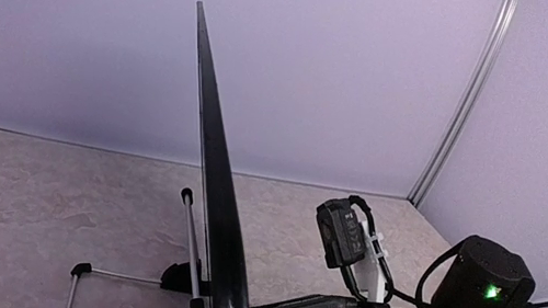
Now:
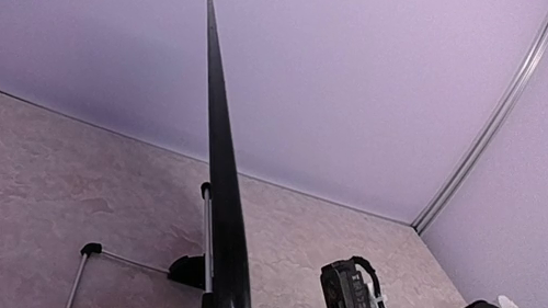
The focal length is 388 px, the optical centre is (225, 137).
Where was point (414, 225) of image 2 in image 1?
[410, 198]
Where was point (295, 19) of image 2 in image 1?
[254, 9]
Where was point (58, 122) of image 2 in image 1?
[36, 145]
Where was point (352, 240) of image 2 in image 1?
hidden
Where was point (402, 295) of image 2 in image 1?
[402, 270]
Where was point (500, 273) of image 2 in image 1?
[502, 234]
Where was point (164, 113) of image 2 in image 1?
[139, 121]
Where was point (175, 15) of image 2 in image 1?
[134, 24]
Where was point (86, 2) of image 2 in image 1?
[45, 25]
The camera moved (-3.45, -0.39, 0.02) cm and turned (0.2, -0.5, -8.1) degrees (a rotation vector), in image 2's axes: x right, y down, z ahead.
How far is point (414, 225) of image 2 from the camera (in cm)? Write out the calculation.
Same point in image 1: (410, 198)
Lens distortion: too large to triangulate
Estimated depth: about 96.5 cm
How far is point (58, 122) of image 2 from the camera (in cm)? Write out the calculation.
Same point in image 1: (36, 145)
Lens distortion: too large to triangulate
Estimated depth: about 58.2 cm
